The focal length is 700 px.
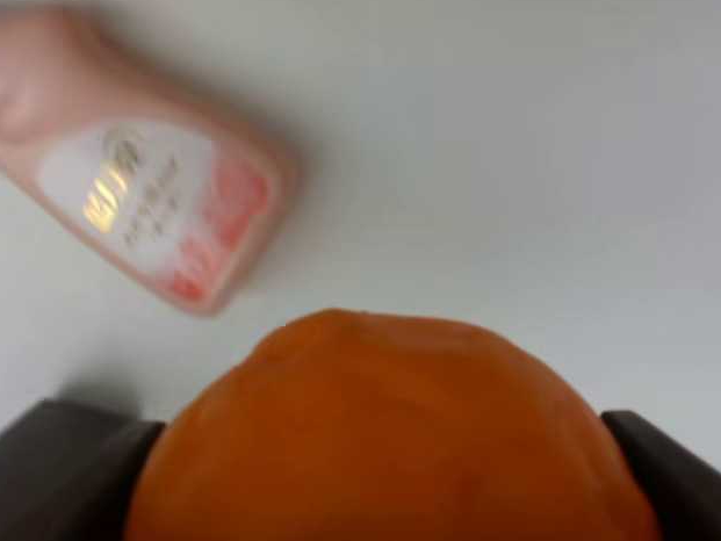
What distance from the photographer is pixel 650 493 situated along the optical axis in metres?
0.11

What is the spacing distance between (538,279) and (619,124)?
5.4cm

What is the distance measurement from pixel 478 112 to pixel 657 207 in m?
0.07

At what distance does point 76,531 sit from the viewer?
0.327ft

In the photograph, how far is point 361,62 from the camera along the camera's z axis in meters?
0.22

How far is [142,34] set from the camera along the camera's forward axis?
219 millimetres

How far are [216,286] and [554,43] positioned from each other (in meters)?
0.13

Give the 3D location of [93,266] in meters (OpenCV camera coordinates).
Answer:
(-0.089, -0.001, 0.235)

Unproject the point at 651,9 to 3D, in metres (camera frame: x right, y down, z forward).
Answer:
(0.088, -0.079, 0.214)

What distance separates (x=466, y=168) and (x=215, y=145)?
0.259ft

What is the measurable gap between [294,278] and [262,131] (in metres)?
0.05

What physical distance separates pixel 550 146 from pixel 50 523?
7.08 inches

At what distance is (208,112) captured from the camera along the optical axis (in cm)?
21.3

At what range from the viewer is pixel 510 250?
0.23m

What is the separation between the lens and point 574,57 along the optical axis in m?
0.22

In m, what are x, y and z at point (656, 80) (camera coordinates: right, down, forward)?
(0.091, -0.058, 0.219)

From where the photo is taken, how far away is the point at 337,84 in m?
0.22

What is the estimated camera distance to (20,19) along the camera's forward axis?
204mm
